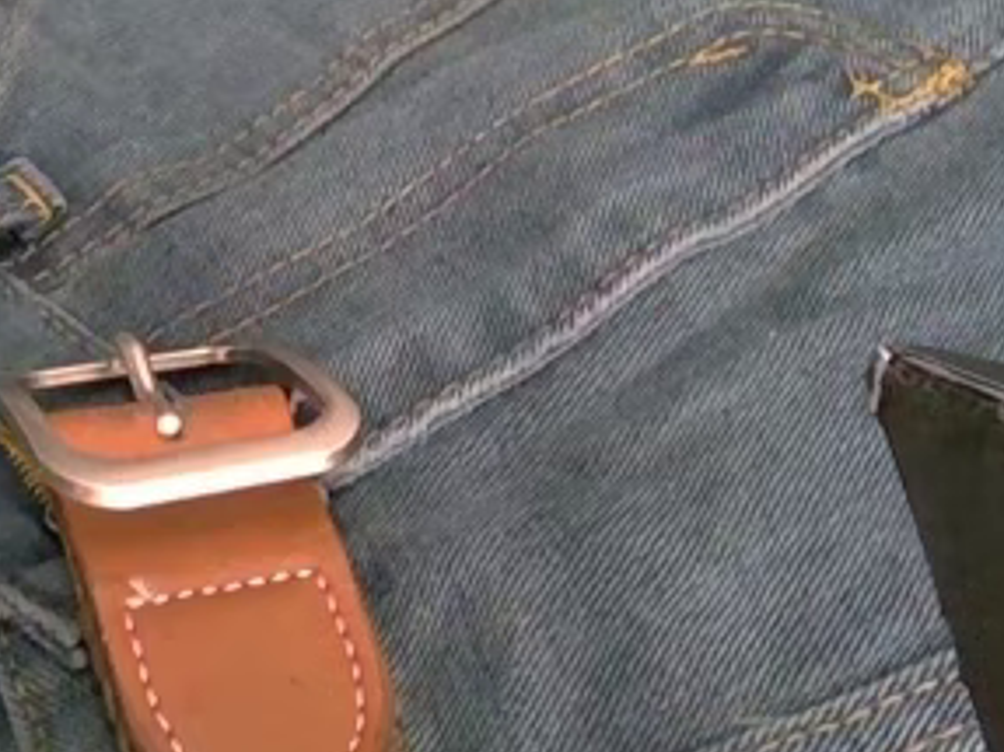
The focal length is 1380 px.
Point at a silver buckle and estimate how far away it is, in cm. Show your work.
Location: (190, 470)
Edges: (23, 442), (336, 387)
Size in pixels = √((336 - 23)² + (442 - 387)²) = 318 px
Physical size ≈ 3.9 cm
Depth = focal length × physical size / size in pixels = 1380 × 3.9 / 318 = 16.9 cm
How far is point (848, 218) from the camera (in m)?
0.197
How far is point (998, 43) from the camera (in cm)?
21.5
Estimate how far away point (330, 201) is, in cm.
21.5
